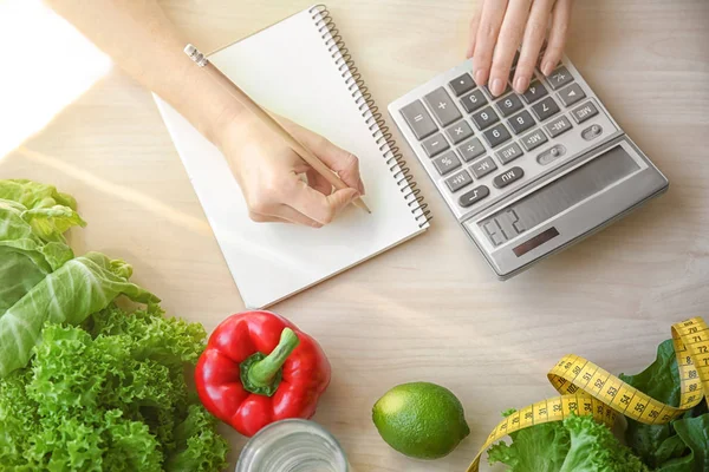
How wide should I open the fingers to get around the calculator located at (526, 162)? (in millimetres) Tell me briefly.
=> In reality, the calculator located at (526, 162) is 156 millimetres wide.
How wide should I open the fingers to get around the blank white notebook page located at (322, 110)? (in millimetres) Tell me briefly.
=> In reality, the blank white notebook page located at (322, 110) is 141 millimetres wide.
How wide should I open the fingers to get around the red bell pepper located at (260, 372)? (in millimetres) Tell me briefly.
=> In reality, the red bell pepper located at (260, 372) is 91 millimetres wide.
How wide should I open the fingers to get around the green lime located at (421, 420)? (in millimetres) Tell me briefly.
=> In reality, the green lime located at (421, 420) is 50 millimetres wide.
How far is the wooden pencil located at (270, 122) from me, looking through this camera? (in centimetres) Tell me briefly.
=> Along the camera's viewing axis, the wooden pencil located at (270, 122) is 82 centimetres out.
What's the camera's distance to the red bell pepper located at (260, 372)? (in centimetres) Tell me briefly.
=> In camera coordinates, the red bell pepper located at (260, 372) has a depth of 82 centimetres.
